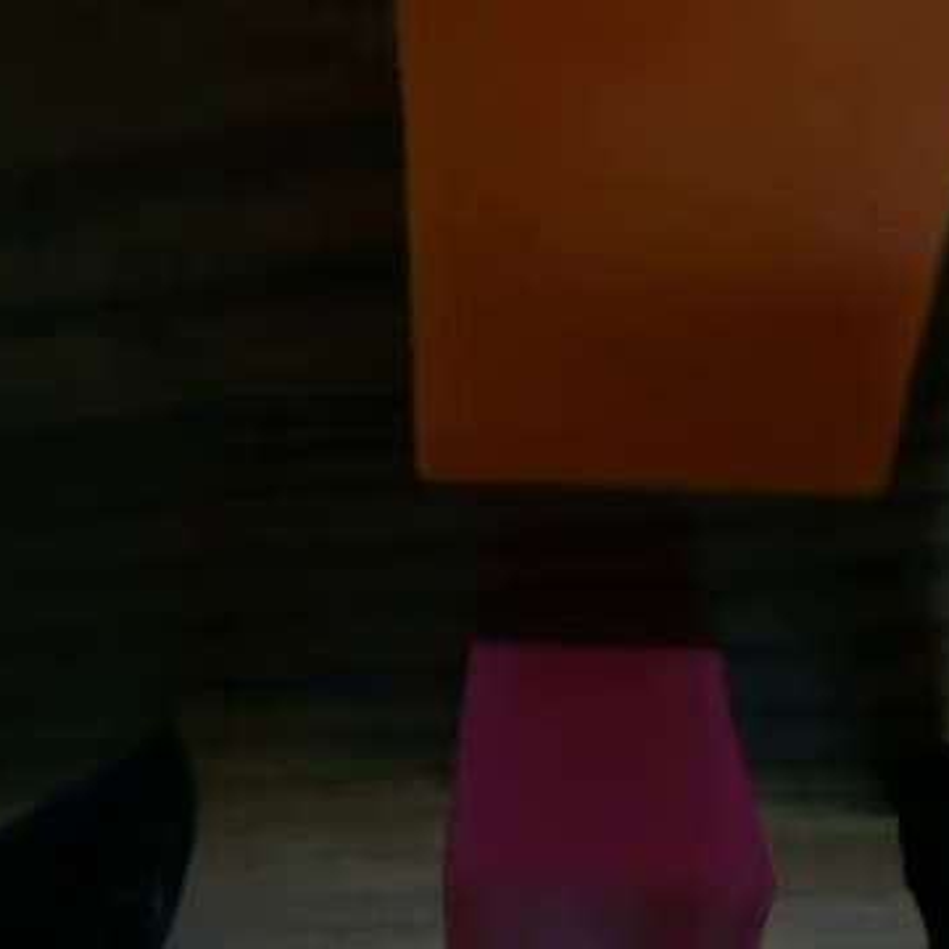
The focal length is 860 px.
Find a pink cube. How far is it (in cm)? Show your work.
Location: (602, 789)
Edge pixels: (454, 796), (757, 796)
Size in the image = 757 − 454 = 303 px
Real size ≈ 2.5 cm
Distance = focal length × real size ÷ size in the image = 860 × 2.5 ÷ 303 = 7.1 cm
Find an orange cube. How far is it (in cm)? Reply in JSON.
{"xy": [670, 238], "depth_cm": 3.8}
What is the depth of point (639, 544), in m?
0.08
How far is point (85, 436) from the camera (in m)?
0.07
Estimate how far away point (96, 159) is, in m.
0.06
